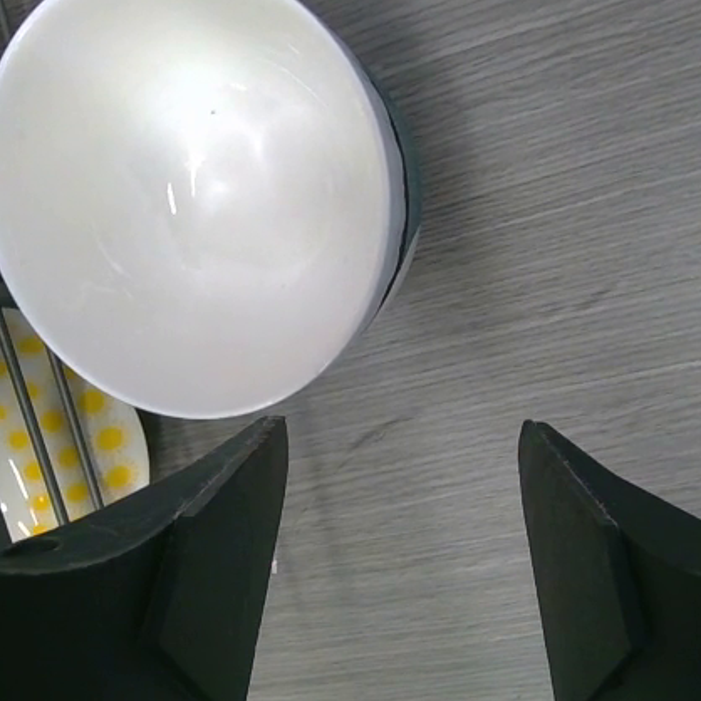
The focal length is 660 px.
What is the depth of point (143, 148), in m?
0.208
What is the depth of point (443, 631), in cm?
29.4
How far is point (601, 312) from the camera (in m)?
0.247
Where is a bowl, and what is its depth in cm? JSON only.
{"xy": [192, 166], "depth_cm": 22.0}
